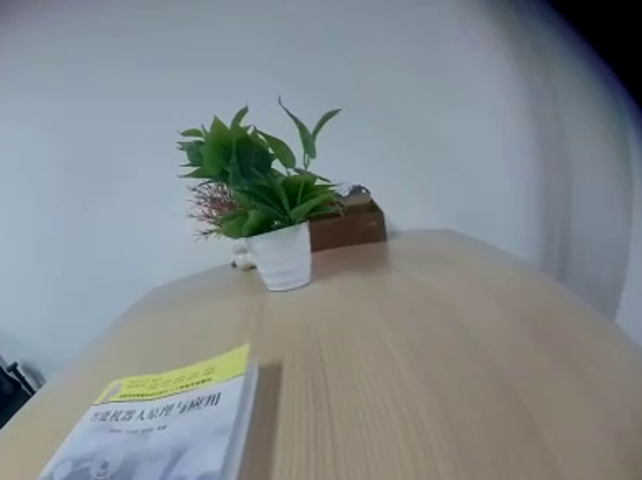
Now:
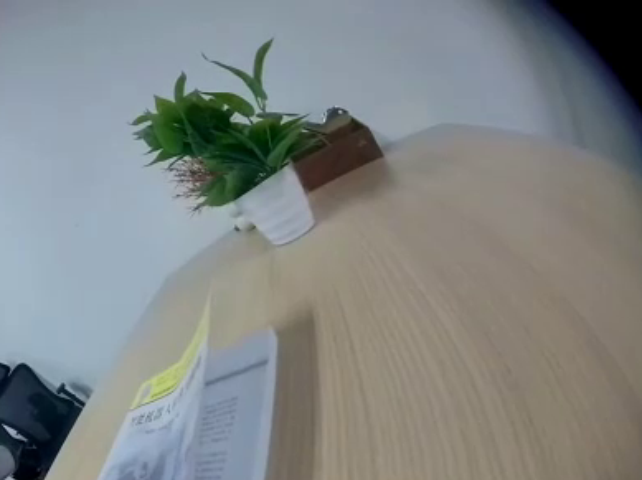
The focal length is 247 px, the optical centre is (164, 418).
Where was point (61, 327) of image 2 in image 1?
[32, 306]
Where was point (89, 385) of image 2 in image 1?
[42, 371]
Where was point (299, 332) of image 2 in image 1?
[278, 371]
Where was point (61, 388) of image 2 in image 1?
[13, 367]
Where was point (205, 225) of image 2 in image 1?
[205, 251]
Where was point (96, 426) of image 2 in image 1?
[48, 415]
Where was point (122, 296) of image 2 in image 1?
[104, 293]
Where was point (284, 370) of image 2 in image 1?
[261, 402]
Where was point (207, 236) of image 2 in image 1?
[202, 263]
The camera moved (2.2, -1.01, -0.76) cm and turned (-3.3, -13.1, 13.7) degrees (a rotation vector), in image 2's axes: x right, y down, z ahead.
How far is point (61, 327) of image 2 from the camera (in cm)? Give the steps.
Same point in image 1: (32, 306)
Lens distortion: too large to triangulate
Estimated depth ≈ 133.4 cm
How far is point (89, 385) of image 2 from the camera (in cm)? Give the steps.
Same point in image 1: (42, 371)
Lens distortion: too large to triangulate
Estimated depth ≈ 178.6 cm
